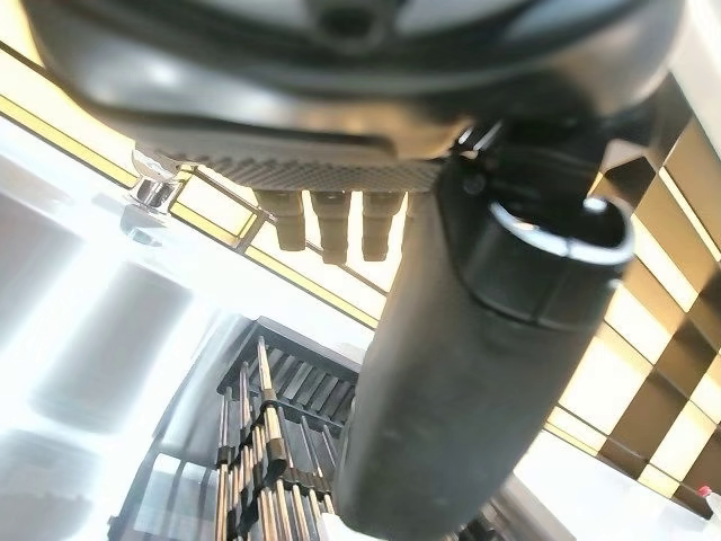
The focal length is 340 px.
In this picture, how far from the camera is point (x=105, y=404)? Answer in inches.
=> 14.6in.
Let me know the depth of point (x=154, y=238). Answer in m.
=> About 0.358m.
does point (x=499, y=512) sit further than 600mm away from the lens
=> No
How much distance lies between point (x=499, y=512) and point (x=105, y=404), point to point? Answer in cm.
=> Straight line: 40.6cm.
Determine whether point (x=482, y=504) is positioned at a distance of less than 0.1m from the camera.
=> Yes
